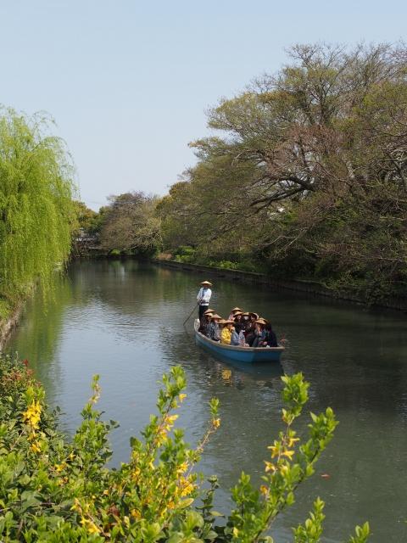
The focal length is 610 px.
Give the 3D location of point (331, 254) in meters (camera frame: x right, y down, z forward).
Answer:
(5.16, -0.70, 24.47)

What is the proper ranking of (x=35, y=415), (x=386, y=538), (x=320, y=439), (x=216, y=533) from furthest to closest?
1. (x=386, y=538)
2. (x=35, y=415)
3. (x=216, y=533)
4. (x=320, y=439)

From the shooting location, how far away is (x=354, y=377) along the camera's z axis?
47.4 ft

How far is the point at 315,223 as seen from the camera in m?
27.5

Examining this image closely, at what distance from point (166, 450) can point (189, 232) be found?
108ft

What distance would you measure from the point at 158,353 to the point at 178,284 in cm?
2311

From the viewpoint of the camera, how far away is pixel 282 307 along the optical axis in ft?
90.3

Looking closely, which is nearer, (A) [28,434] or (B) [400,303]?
(A) [28,434]

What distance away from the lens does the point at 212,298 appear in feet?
105

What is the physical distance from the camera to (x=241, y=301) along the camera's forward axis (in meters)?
30.2

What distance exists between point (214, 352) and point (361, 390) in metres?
5.15

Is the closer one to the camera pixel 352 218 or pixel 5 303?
pixel 5 303

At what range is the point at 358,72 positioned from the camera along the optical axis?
98.9ft

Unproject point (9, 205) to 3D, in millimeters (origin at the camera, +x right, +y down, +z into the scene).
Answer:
(-5504, -1867, 17188)

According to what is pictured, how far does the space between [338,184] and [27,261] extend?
13413 millimetres

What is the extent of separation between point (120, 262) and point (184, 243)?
1397 inches

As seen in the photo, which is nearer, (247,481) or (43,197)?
(247,481)

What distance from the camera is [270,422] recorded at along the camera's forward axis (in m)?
11.0

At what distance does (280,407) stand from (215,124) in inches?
915

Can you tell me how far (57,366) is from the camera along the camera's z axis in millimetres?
16062

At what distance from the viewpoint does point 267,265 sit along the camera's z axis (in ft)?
124

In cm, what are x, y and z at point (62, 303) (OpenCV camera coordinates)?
(-707, 159, 3028)

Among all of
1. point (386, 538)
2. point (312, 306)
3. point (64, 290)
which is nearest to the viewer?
point (386, 538)
